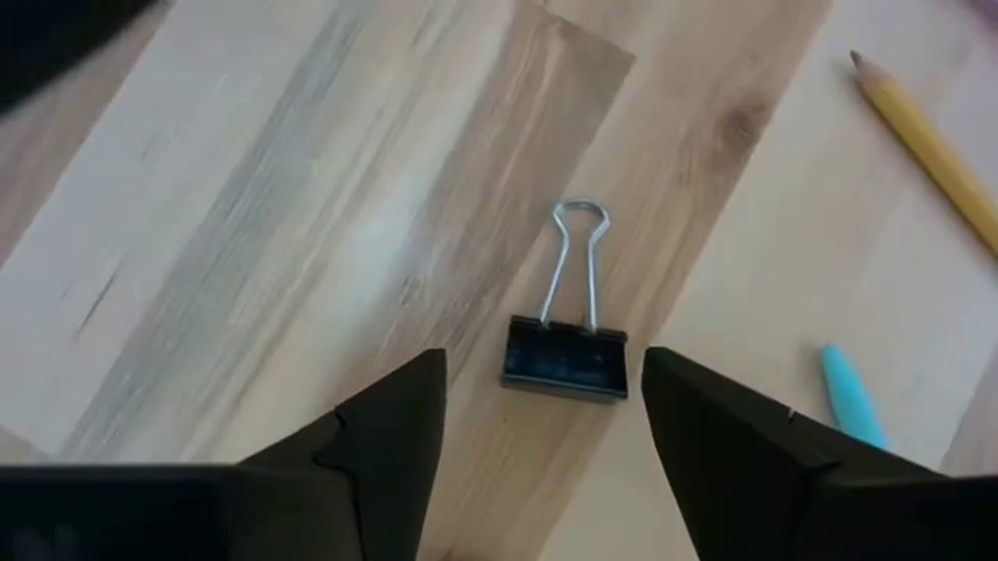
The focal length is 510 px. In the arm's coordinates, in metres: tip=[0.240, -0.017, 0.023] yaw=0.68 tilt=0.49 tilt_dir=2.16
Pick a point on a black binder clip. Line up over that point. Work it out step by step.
Black binder clip: pixel (566, 357)
Where the gripper would land: (534, 369)
Error right in the image ≈ 0.010 m
Error up in the image ≈ 0.004 m
Image right, in the arm's axes = (cos(yaw), sin(yaw)) = (cos(0.68), sin(0.68)) = (0.778, 0.629)
Image up, in the arm's axes = (-sin(yaw), cos(yaw)) = (-0.629, 0.778)
Move = error right × image right + error up × image up = 0.010 × (0.778, 0.629) + 0.004 × (-0.629, 0.778) = (0.005, 0.009) m
New position = tip + move = (0.240, -0.017) + (0.005, 0.009) = (0.245, -0.008) m
Distance to move = √(0.005² + 0.009²) = 0.010 m
Lined up before the move (within 0.02 m)? 0.010 < 0.02, so yes
